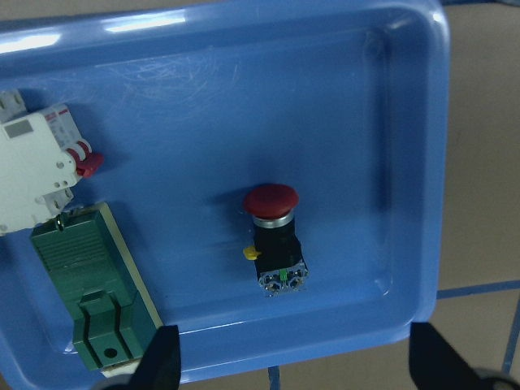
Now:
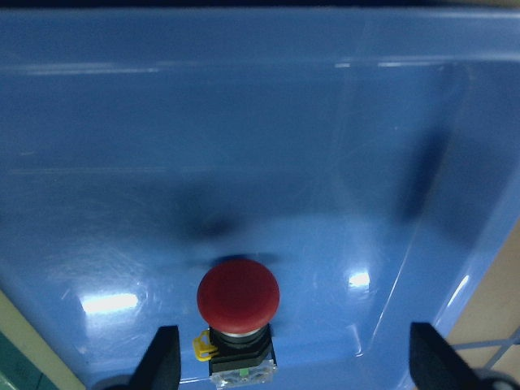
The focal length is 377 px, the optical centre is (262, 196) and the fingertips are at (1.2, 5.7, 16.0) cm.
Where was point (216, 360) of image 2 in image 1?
[261, 260]
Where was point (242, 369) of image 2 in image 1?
[281, 269]
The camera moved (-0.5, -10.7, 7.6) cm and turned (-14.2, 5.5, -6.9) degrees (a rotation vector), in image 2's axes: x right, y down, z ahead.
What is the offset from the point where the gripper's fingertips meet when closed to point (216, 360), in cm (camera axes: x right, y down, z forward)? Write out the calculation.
In image 1: (261, 260)
Lens distortion: small
Corrected for the turn = (261, 260) rotated by (14.2, -5.5, 6.9) degrees = (223, 163)
Shift in y = 163 − 360 = -197 px
Pixels from centre = 163 − 196 = -33 px
Depth = (focal length × move down − pixels from centre × move ahead) ÷ shift = (377 × (-10.7) − (-33) × 7.6) ÷ (-197) = (-4033.9 − (-250.8)) ÷ (-197) = -3783.1 ÷ (-197) = 19.2 cm
Right of the camera = (x − centre x) × depth ÷ focal length = (216 − 262) × 19.2 ÷ 377 = -2.3 cm
Down from the camera = (y − centre y) × depth ÷ focal length = (360 − 196) × 19.2 ÷ 377 = 8.4 cm
From the fingertips = (right, down, depth) − fingertips = (-2.3, 8.4, 19.2) − (1.2, 5.7, 16.0) = (-3.5, 2.7, 3.2) cm
Is that point where the fingertips would close? no
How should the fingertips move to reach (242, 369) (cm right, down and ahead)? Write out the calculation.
In image 1: (281, 269)
Lens distortion: small
Corrected for the turn = (281, 269) rotated by (14.2, -5.5, 6.9) degrees = (241, 174)
Shift in y = 174 − 369 = -195 px
Pixels from centre = 174 − 196 = -22 px
Depth = (focal length × move down − pixels from centre × move ahead) ÷ shift = (377 × (-10.7) − (-22) × 7.6) ÷ (-195) = (-4033.9 − (-167.2)) ÷ (-195) = -3866.7 ÷ (-195) = 19.8 cm
Right of the camera = (x − centre x) × depth ÷ focal length = (242 − 262) × 19.8 ÷ 377 = -1.1 cm
Down from the camera = (y − centre y) × depth ÷ focal length = (369 − 196) × 19.8 ÷ 377 = 9.1 cm
From the fingertips = (right, down, depth) − fingertips = (-1.1, 9.1, 19.8) − (1.2, 5.7, 16.0) = (-2.3, 3.4, 3.8) cm
Is that point where the fingertips would close? no
